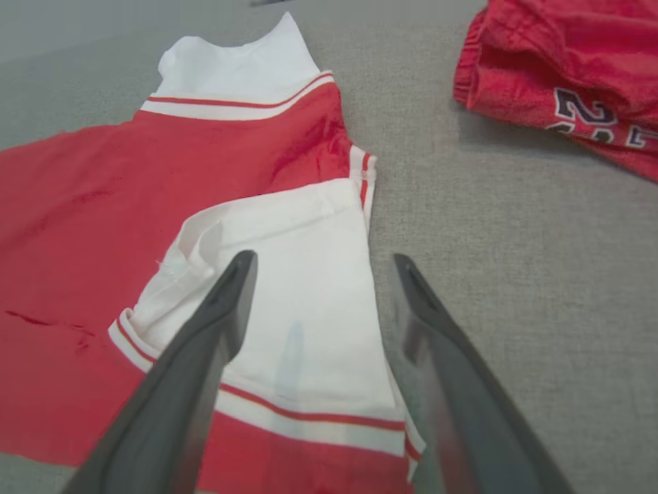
The camera is separated from the point at x=346, y=119 by 0.229m.
The distance of the point at x=656, y=311 from the point at x=347, y=47 is about 0.265m.
The scene depth at the point at x=336, y=46 is 0.277m.
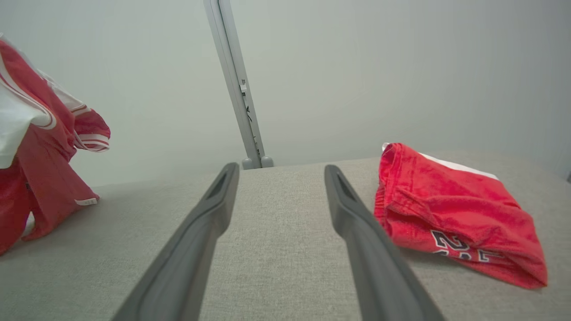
The camera is separated from the point at x=370, y=114 by 0.662m.
The distance of the point at x=152, y=191 from the point at x=370, y=114 is about 0.610m.
The scene depth at the point at x=62, y=73 is 0.735m.
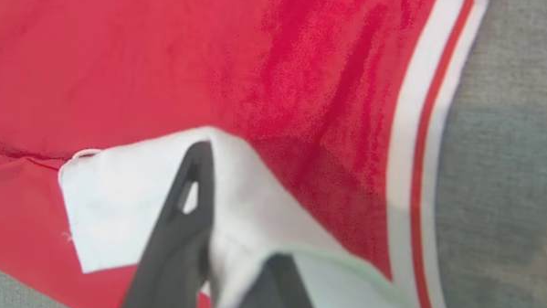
The camera is separated from the point at x=3, y=50 by 0.273m.
The distance of the point at x=107, y=285 from the point at x=181, y=113 is about 0.097m.
The scene depth at the point at x=181, y=113 is 0.210m.
